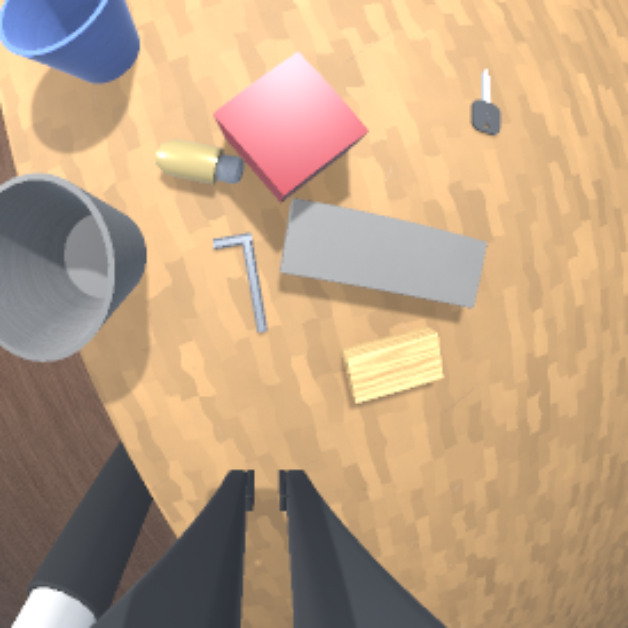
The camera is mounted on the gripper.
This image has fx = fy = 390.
(1) What translation, sideways and vertical only, points the jaws at the cup at (67,8), in centimetres?
Solution: 12.0 left, then 22.3 up
(2) In the gripper frame, where vertically is the hex key at (250,273) compared with the gripper's line of pointing, in centimetres?
Solution: 5.0 up
(3) How far ahead, along the approach direction, is the block at (393,363) from the gripper fingers, in centimetres? Just the number.
Solution: 11.2
(4) What is the depth value of the key at (484,111), in centimetres? Just the number.
Solution: 20.5
(5) Estimate how far the block at (393,363) sits to the left or right of the gripper tips. I need it in centimetres.
Solution: 7.7 right
(6) How far apart sideways are the gripper tips and the plug at (198,161), and in what direction, in centimetres?
Solution: 3.7 left
